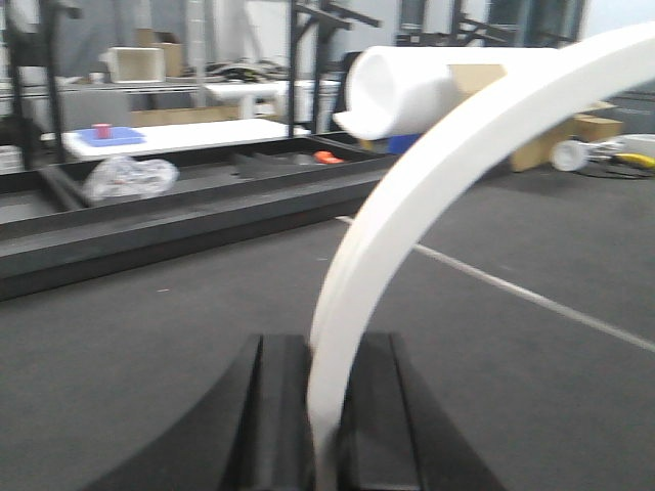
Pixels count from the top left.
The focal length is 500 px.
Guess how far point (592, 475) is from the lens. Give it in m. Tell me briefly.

Point (592, 475) is at a depth of 0.525 m.

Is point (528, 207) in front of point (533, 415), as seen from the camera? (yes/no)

no

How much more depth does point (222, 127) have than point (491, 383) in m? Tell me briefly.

The additional distance from the camera to point (222, 127), beyond point (491, 383), is 1.817 m.

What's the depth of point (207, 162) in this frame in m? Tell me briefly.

Measured from the camera, point (207, 162) is 1.449 m away.

